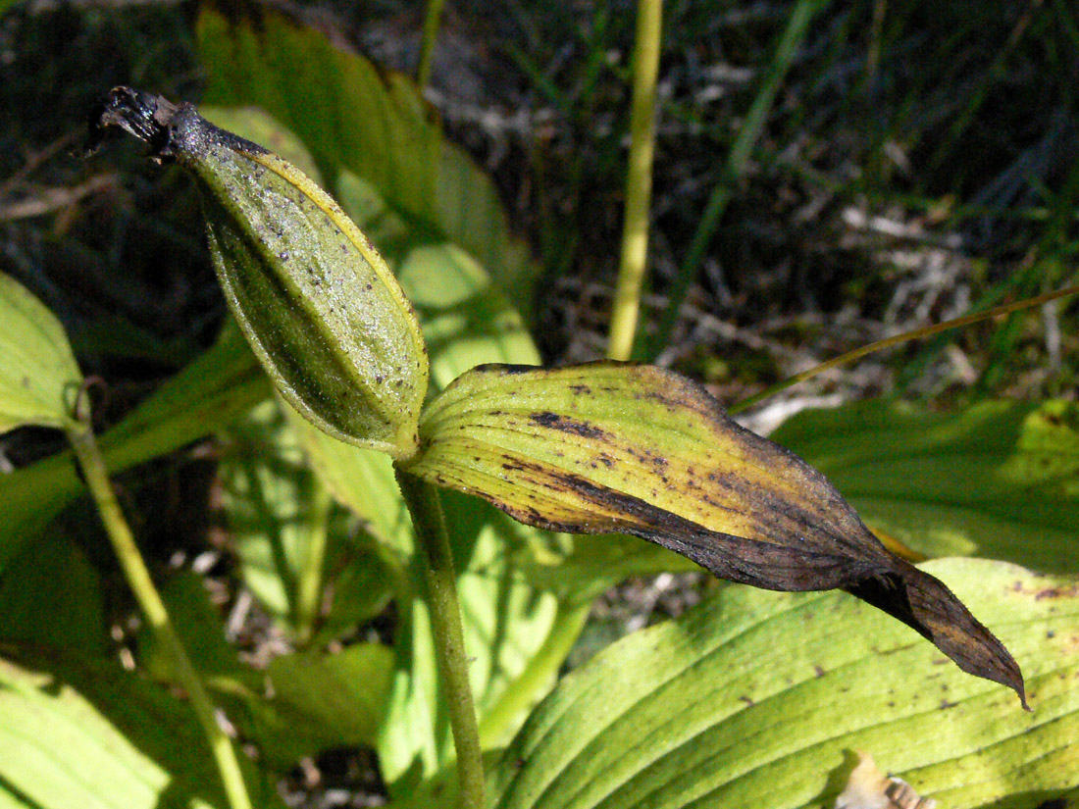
[request] Now determine: the point at (359,386) or the point at (680,630), which is farther from the camera?
[reply] Looks like the point at (680,630).
[request] distance from camera to the green ribbed capsule in inches?
[reply] 4.3 inches.
[request] what is distance of the point at (324,319) to the camera
(in inches)
[reply] 4.4 inches.
[request] Along the viewing direction, how far away is the point at (808,498) in inches?
[reply] Depth: 4.6 inches.
[request] Estimate the real-world distance between the point at (808,498) and the green ribbed capsule at (295,278). (in inches)
[reply] Around 2.0 inches.
